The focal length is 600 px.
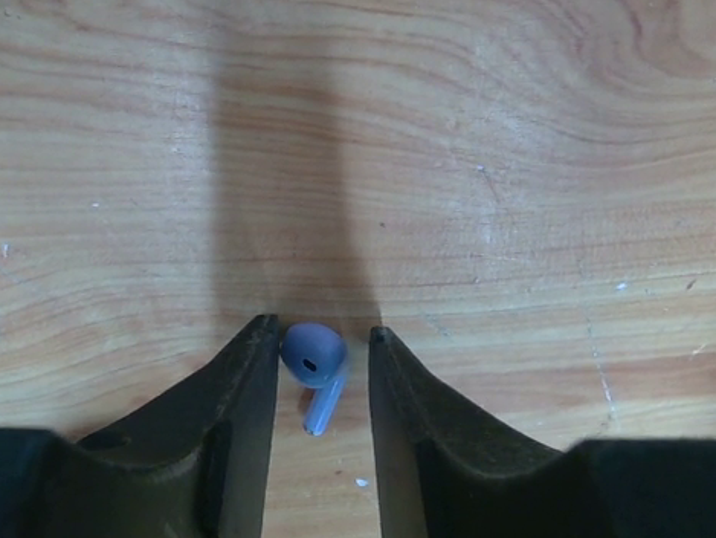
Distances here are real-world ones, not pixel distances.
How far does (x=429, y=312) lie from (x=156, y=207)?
7.1 cm

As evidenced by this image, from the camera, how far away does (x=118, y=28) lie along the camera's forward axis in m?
0.12

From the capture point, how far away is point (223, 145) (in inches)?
5.13

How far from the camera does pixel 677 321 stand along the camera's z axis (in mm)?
159

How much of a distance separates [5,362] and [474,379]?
0.12 metres

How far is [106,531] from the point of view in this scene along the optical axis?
1.88 inches

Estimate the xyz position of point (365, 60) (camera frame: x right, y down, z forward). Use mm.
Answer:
(2, -44, 125)

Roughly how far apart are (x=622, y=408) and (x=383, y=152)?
0.10 meters

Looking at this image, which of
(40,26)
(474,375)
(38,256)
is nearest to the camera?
(40,26)

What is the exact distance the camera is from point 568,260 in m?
0.15

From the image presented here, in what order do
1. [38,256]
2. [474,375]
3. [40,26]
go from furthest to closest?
[474,375] → [38,256] → [40,26]

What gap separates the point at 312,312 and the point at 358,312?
0.01 meters

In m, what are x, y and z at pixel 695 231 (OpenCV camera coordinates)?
(0.081, -0.009, 0.148)

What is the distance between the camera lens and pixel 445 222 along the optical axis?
142 mm

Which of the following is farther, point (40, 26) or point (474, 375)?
point (474, 375)

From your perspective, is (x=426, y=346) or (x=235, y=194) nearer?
(x=235, y=194)

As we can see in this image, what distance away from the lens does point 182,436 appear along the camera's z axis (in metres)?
0.08

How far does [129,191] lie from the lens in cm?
13.3

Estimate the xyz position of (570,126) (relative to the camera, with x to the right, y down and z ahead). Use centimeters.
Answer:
(4.7, -3.2, 13.4)

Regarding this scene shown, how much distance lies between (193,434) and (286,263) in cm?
7.0

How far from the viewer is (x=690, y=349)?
0.16 m

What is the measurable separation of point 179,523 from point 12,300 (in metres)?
0.11

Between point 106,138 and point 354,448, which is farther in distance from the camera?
point 354,448
